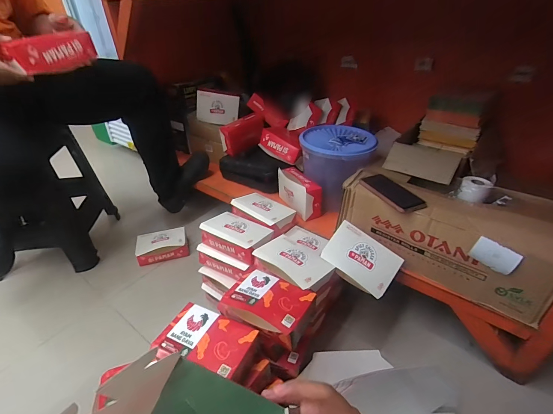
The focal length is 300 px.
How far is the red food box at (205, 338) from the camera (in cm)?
56.7
